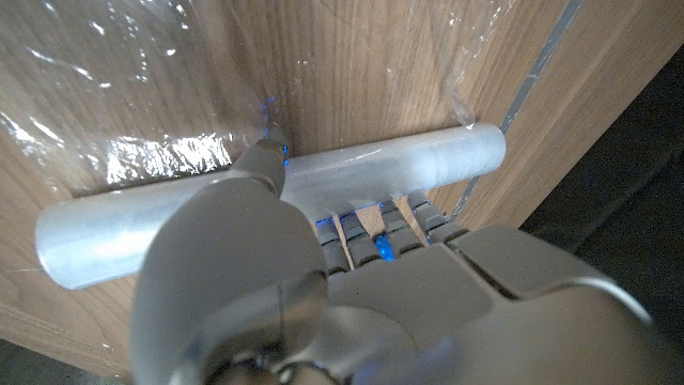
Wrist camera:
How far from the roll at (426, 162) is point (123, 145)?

7.5 inches

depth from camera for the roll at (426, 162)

7.0 inches

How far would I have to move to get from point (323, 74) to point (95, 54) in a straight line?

4.2 inches

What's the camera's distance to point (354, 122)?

7.0 inches

